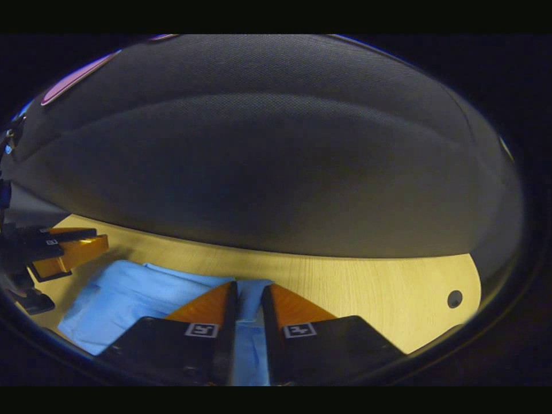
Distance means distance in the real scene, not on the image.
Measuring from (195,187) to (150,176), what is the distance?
0.203ft

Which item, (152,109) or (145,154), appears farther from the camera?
(145,154)

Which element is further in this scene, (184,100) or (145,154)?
(145,154)

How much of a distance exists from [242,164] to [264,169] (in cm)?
2.2

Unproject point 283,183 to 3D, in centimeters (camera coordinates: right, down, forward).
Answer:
(0.8, -2.6, 18.3)

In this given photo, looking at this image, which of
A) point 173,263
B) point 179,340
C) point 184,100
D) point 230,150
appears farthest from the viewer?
point 173,263

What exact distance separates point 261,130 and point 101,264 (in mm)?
428

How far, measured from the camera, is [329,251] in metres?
0.284

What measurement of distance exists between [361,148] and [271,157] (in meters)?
0.083

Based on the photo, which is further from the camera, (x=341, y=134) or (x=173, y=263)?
(x=173, y=263)

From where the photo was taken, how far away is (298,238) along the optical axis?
259 millimetres

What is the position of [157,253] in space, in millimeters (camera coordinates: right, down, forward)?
(-221, 101, 283)

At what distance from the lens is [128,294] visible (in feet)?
0.539

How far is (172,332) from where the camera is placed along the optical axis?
55 mm

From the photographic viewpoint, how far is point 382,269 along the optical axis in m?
0.275

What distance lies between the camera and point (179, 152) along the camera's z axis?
0.157m

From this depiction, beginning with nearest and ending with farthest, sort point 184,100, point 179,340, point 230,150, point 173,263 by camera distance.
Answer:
point 179,340, point 184,100, point 230,150, point 173,263

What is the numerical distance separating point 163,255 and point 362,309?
357 millimetres

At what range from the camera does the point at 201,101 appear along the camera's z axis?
0.382 feet

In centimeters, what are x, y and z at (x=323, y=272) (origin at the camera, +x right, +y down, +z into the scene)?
(7.9, 11.8, 27.1)

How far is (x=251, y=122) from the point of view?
133 mm

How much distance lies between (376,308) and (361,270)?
0.272 feet

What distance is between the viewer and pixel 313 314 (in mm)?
90
